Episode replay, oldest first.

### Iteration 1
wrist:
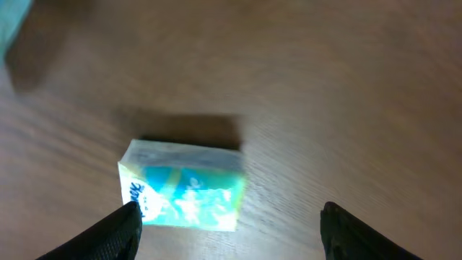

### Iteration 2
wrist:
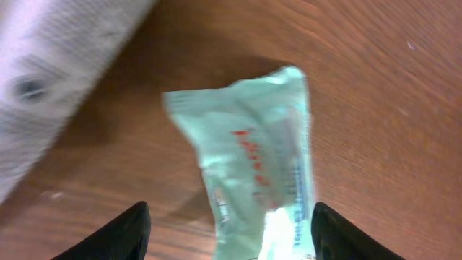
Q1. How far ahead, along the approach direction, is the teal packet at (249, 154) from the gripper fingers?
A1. 0.047 m

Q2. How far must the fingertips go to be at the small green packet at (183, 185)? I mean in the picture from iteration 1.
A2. 0.044 m

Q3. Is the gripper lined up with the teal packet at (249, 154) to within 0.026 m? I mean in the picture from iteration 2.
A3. Yep

